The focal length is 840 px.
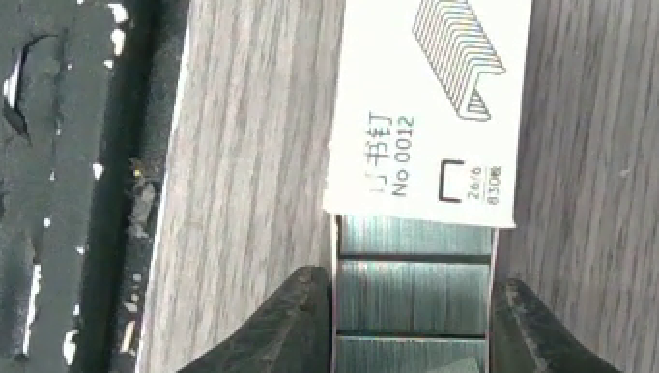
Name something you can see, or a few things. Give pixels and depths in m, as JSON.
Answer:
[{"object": "white sleeve", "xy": [439, 89], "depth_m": 0.134}]

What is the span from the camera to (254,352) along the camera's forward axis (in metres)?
0.10

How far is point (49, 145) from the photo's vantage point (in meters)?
0.16

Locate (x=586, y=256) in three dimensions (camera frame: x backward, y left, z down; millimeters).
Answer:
(-148, -47, 13)

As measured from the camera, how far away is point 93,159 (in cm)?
15.7

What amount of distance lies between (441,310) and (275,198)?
0.04 metres

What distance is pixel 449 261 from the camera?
0.468 feet

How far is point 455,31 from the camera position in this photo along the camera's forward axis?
0.13 meters

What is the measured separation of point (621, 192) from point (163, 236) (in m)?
0.08

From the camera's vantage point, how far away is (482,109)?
0.437 ft

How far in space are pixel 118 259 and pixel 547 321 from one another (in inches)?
3.20

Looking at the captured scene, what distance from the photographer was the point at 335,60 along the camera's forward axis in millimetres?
153

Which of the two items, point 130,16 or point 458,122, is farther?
point 130,16

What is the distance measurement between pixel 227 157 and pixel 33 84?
3.7 centimetres

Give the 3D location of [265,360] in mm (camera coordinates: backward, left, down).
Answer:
(-102, 7, 21)

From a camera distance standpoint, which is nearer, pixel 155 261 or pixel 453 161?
pixel 453 161

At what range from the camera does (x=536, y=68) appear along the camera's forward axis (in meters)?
0.15
